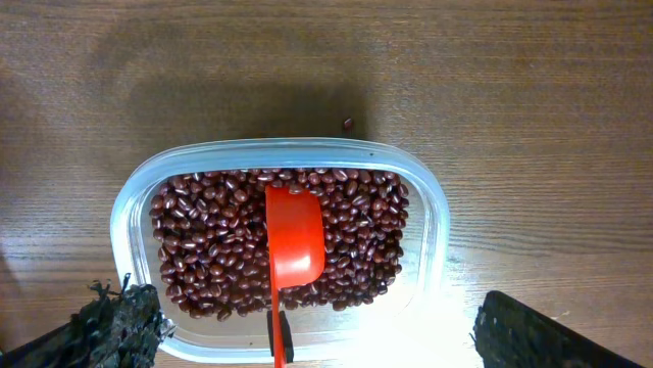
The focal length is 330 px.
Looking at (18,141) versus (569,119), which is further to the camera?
(569,119)

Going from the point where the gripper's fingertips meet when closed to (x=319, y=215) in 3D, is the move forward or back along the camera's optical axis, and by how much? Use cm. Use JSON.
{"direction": "forward", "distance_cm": 8.0}

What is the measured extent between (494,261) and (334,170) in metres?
0.17

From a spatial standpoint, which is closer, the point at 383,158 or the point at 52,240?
the point at 383,158

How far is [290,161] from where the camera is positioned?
0.488ft

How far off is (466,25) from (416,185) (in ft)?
0.38

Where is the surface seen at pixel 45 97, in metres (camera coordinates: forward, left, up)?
(0.198, 0.168, 0.051)

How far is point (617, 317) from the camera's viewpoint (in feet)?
0.96

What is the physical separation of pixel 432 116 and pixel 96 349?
0.684 ft

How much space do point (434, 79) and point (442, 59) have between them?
13 mm

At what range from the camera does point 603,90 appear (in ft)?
0.73

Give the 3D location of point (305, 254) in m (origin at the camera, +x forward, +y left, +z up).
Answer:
(0.170, 0.009, -0.036)

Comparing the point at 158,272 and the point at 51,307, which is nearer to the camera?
the point at 158,272

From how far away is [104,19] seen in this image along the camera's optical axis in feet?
0.62

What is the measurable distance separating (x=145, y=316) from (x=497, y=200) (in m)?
0.24

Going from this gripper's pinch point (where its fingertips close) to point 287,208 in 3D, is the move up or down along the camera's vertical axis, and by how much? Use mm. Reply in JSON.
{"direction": "up", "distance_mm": 22}

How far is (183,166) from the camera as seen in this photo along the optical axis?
14.4 cm

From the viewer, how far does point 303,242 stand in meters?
0.17

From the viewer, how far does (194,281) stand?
183mm

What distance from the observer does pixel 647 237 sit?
0.27m

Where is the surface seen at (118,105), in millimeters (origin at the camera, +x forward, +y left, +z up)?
(203, 126, 47)

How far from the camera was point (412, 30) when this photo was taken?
7.96 inches

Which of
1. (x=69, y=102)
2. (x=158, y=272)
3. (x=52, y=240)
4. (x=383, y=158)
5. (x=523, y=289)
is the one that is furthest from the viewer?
(x=523, y=289)

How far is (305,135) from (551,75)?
168mm

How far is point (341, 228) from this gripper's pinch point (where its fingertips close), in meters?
0.09

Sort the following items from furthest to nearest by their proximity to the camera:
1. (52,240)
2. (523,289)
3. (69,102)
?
(523,289) → (52,240) → (69,102)

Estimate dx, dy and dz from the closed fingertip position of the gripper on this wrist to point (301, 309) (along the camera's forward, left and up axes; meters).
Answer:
(0.110, 0.013, -0.043)
